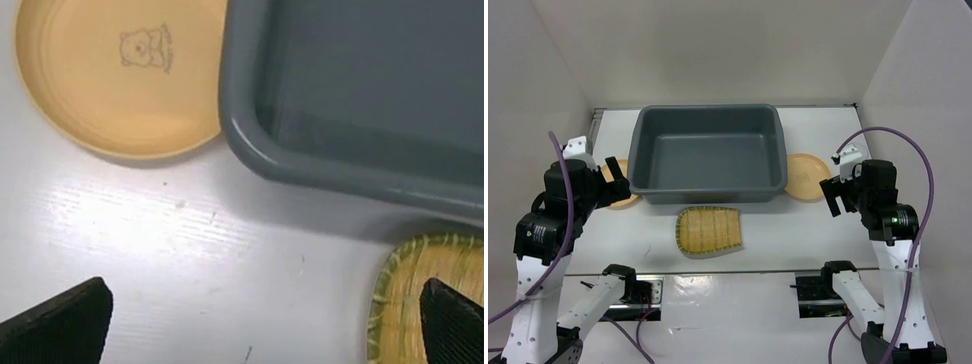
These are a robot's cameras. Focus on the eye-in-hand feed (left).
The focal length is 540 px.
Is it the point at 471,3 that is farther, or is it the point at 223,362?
the point at 471,3

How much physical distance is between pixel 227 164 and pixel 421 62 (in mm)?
202

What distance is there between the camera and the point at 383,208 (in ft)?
1.504

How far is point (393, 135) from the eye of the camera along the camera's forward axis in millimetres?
470

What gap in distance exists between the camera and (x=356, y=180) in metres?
0.315

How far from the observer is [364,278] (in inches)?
17.62

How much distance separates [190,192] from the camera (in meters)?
0.450

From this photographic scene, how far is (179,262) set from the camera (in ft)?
1.441

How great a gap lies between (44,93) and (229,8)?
20.5cm

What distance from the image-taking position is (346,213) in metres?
0.457

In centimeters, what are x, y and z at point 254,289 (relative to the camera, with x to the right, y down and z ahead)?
(1.0, 8.9, 44.0)

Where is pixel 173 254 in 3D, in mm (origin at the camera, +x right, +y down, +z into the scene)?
(-55, 59, 440)

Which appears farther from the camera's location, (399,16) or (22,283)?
(399,16)

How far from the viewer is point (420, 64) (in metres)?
0.485

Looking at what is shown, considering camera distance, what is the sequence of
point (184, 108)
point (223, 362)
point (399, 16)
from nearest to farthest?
point (223, 362) < point (184, 108) < point (399, 16)

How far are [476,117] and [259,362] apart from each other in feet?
0.957

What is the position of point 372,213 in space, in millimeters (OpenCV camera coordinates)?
(114, 27, 458)

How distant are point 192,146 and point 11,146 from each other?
0.146 metres

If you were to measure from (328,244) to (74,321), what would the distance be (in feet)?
1.136

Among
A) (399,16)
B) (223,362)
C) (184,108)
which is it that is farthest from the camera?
(399,16)

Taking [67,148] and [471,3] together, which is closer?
[67,148]

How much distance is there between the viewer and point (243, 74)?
31.0 cm

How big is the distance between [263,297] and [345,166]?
16.7 centimetres
